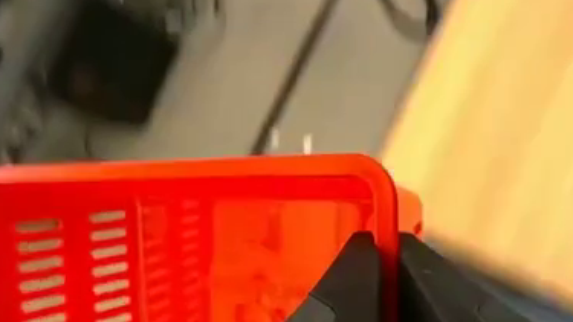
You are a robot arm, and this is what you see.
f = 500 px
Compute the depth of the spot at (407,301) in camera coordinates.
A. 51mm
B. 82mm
B
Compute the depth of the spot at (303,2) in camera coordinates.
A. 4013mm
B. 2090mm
B
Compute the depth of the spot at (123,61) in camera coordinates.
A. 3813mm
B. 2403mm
B
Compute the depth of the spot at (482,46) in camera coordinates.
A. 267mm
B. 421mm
B
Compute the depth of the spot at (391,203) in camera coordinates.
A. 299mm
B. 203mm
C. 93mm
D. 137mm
C
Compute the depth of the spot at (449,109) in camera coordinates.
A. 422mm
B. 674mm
A
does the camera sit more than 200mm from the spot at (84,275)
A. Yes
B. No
B
